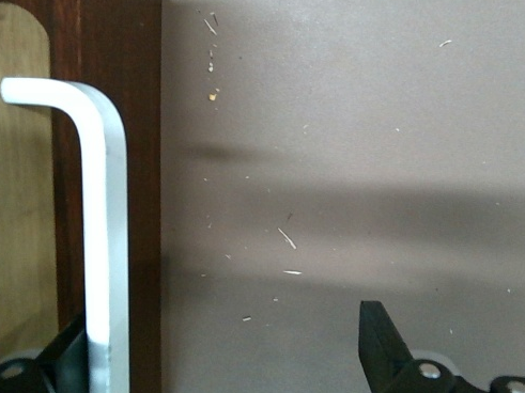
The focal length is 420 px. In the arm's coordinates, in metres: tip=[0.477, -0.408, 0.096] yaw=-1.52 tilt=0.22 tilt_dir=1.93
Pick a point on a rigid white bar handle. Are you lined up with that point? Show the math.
Rigid white bar handle: pixel (103, 216)
Going straight down, the gripper lands at: (282, 226)
Error right in the picture ≈ -0.023 m
Error up in the picture ≈ 0.053 m
Picture right, in the arm's axes = (cos(yaw), sin(yaw)) = (cos(-1.52), sin(-1.52)) = (0.051, -0.999)
Picture up, in the arm's axes = (-sin(yaw), cos(yaw)) = (0.999, 0.051)
Move = error right × picture right + error up × picture up = -0.023 × (0.051, -0.999) + 0.053 × (0.999, 0.051) = (0.052, 0.026) m
New position = tip + move = (0.477, -0.408) + (0.052, 0.026) = (0.529, -0.382) m
Length of the move = √(0.052² + 0.026²) = 0.058 m
Lined up (within 0.02 m)? 0.058 ≥ 0.02, so no
